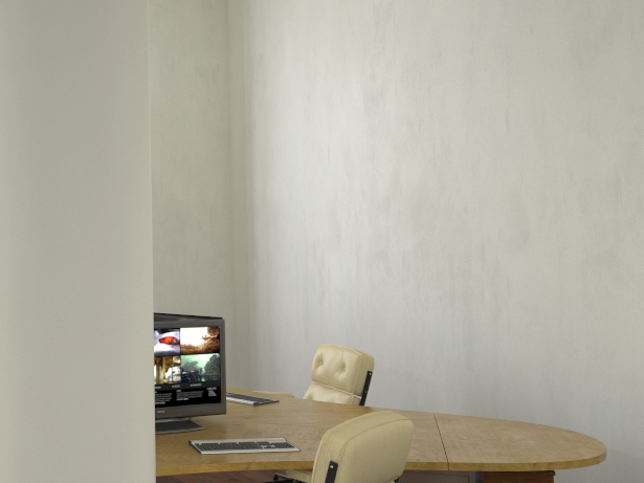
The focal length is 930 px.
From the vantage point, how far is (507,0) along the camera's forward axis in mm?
6247

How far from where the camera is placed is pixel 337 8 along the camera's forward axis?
7.82 metres

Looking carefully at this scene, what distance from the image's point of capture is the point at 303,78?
27.2 feet

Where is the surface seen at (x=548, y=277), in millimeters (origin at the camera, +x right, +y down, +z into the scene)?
(1260, 197, 6043)

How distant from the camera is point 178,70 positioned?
30.2 ft

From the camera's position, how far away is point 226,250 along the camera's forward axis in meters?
9.48

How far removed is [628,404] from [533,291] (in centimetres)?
84

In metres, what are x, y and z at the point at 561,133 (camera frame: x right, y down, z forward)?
(1.32, -0.63, 5.92)

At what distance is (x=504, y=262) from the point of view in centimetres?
634

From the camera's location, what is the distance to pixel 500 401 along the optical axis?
252 inches

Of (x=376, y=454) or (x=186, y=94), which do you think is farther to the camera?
(x=186, y=94)

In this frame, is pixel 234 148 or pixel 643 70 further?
pixel 234 148

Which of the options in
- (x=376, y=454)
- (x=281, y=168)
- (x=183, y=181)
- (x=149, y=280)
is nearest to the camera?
(x=149, y=280)

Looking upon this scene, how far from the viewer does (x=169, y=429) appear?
189 inches

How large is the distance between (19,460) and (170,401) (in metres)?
3.04

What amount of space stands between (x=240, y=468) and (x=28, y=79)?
8.85 feet

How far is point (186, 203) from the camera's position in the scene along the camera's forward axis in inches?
364

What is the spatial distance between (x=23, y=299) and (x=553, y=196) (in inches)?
178

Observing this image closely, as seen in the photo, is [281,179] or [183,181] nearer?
[281,179]

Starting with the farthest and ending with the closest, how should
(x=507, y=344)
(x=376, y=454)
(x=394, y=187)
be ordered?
(x=394, y=187) > (x=507, y=344) > (x=376, y=454)

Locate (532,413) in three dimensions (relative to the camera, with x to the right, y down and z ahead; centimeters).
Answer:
(119, 101, 618)

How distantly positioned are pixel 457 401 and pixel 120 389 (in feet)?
16.2

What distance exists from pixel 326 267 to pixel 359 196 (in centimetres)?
76
